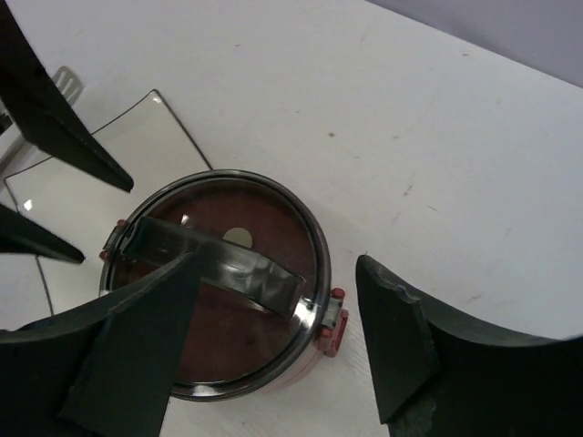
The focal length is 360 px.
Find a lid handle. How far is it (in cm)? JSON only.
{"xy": [233, 268], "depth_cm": 18.1}
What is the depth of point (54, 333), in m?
0.067
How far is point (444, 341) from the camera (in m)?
0.070
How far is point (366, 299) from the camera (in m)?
0.140
